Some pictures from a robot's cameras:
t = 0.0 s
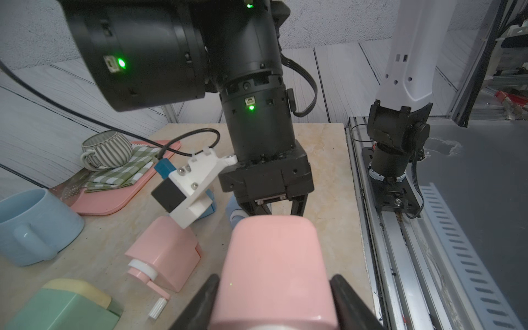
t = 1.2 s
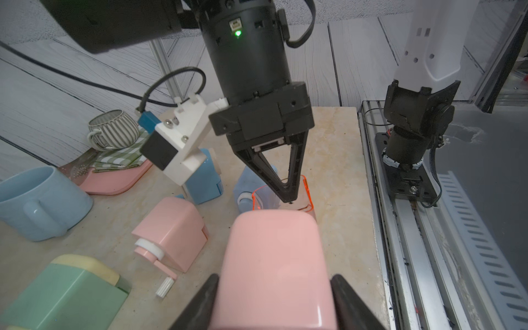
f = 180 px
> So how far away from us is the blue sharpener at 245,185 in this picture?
approx. 25.2 centimeters
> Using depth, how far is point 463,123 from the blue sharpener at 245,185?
approx. 56.4 centimeters
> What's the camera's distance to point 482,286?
approx. 21.0 centimeters
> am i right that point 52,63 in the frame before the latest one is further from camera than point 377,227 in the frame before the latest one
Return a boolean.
true
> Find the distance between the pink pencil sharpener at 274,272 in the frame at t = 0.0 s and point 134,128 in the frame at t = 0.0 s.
approx. 74.7 centimeters
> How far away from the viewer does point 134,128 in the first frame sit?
approx. 63.1 centimeters
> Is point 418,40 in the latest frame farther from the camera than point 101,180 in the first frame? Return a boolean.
false
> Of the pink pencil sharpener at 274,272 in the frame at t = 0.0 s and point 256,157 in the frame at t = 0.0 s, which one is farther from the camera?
point 256,157 in the frame at t = 0.0 s
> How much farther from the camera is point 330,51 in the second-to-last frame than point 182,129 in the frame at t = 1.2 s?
38.7 centimeters
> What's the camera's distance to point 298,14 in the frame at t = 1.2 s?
approx. 51.8 centimeters
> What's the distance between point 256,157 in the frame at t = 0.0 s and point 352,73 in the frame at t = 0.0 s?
approx. 56.5 centimeters
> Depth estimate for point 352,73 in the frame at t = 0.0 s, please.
approx. 56.3 centimeters
